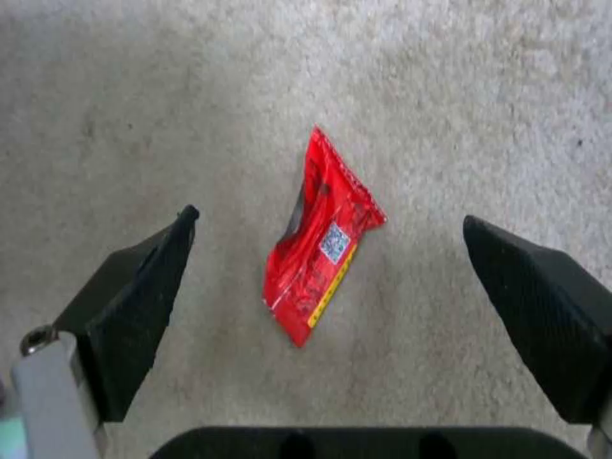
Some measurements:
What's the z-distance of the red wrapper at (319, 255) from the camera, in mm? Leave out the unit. 160
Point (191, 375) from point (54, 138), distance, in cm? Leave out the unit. 14.4
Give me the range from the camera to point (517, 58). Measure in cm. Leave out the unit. 19.3
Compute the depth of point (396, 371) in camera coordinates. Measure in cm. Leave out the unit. 16.1
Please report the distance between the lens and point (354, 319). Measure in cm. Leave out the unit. 16.7
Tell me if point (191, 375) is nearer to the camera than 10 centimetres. nope
